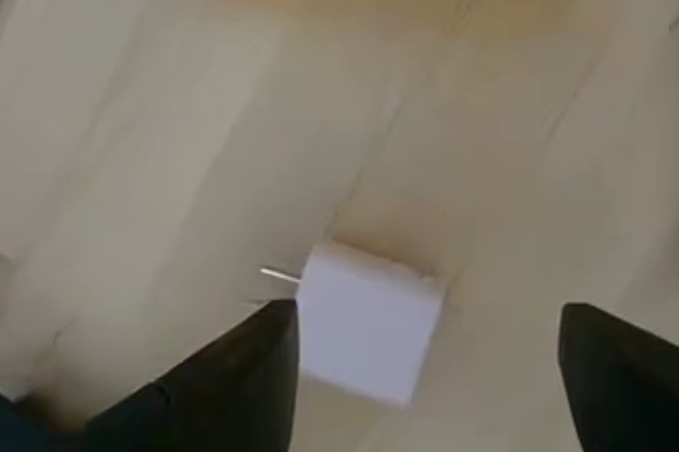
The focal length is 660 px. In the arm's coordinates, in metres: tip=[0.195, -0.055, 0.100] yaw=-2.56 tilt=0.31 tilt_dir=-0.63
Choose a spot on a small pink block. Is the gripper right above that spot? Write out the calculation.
Small pink block: pixel (371, 321)
Spot straight below the gripper: (419, 251)
Gap right in the picture ≈ -0.014 m
Gap up in the picture ≈ -0.020 m
Picture right, in the arm's axes = (cos(yaw), sin(yaw)) = (cos(-2.56), sin(-2.56)) = (-0.836, -0.549)
Picture up, in the arm's axes = (-sin(yaw), cos(yaw)) = (0.549, -0.836)
Move = gap right × picture right + gap up × picture up = -0.014 × (-0.836, -0.549) + (-0.020) × (0.549, -0.836) = (0.001, 0.024) m
Goal = tip + move = (0.195, -0.055) + (0.001, 0.024) = (0.196, -0.031) m
Length of the move = √(0.001² + 0.024²) = 0.024 m
Lined up (within 0.02 m)? 0.024 ≥ 0.02, so no
